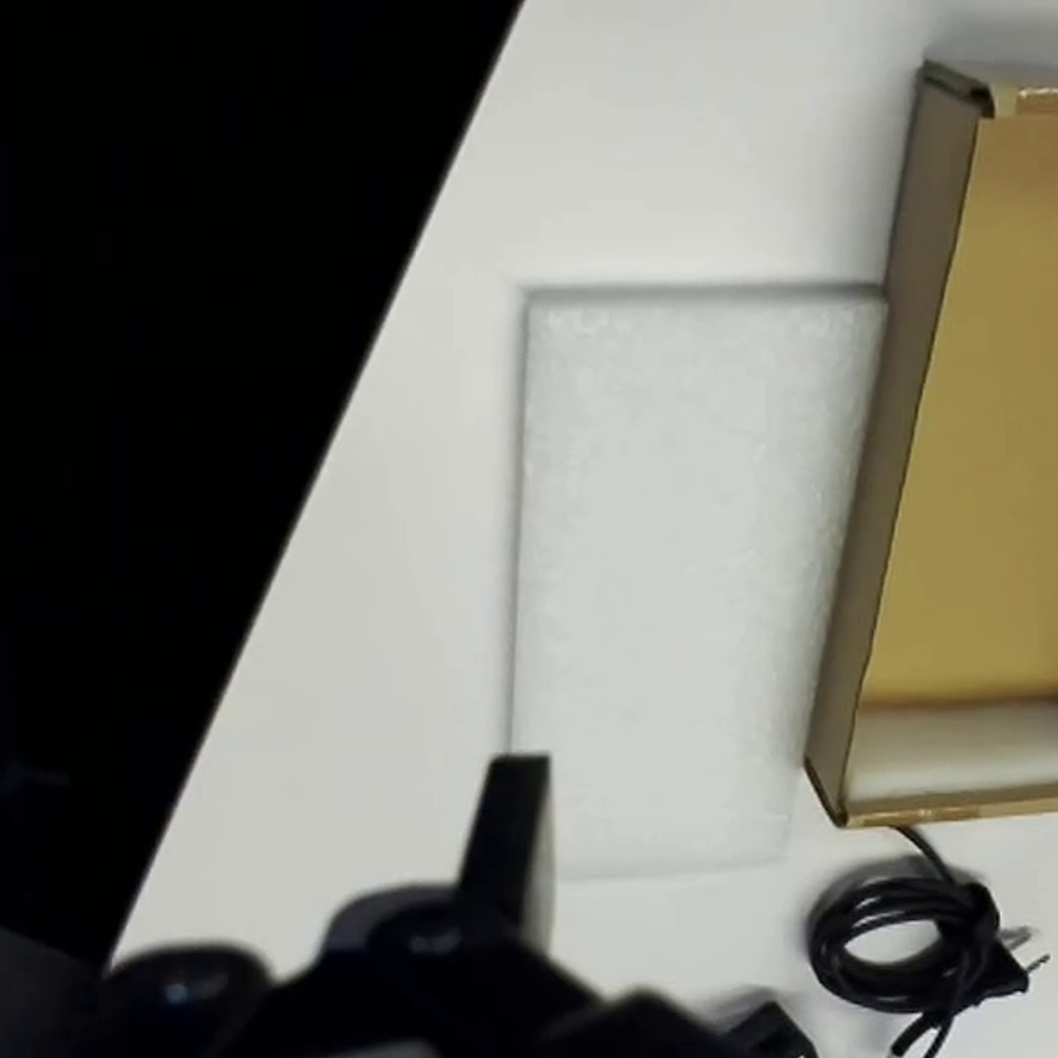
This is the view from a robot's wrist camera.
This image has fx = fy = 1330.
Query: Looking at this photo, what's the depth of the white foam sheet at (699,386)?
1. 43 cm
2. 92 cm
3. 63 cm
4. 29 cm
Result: 1.
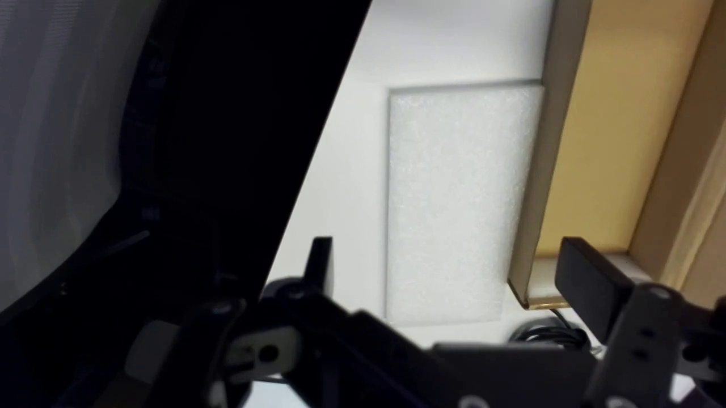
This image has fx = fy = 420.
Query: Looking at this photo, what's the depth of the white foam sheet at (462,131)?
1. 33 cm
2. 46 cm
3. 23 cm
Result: 1.
